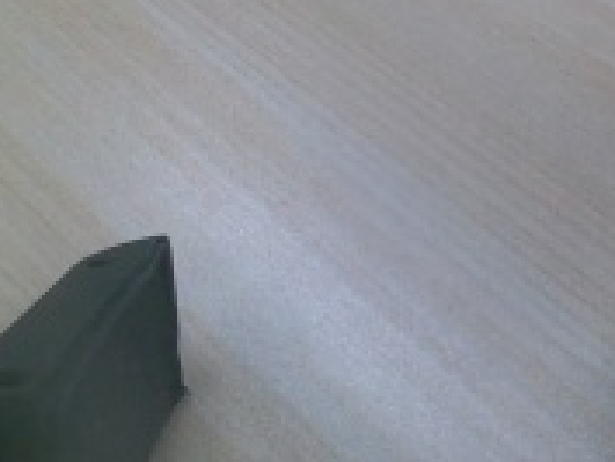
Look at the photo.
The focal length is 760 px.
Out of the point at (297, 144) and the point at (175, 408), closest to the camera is the point at (175, 408).
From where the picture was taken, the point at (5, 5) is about 146 millimeters away.
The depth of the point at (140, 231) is 118 millimeters.
